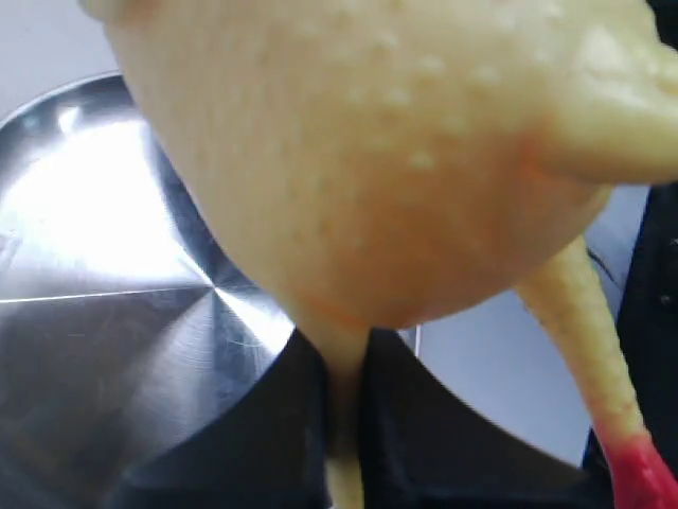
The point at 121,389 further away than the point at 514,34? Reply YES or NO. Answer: YES.
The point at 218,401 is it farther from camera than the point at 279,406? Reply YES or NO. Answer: YES.
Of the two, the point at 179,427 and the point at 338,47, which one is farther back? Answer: The point at 179,427.
